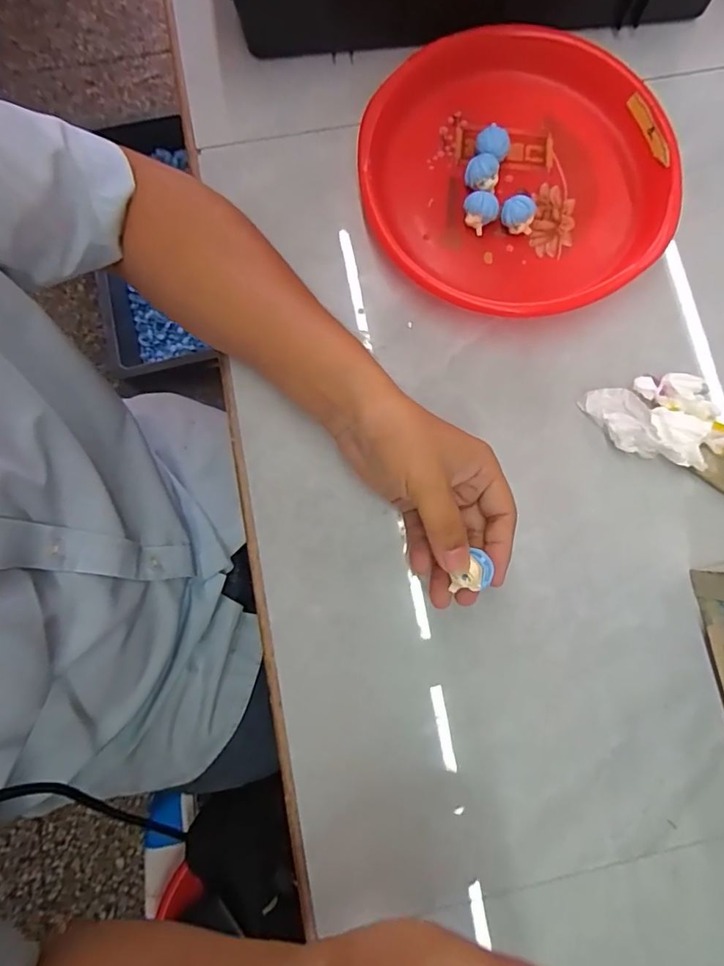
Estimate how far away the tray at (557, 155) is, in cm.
43.7
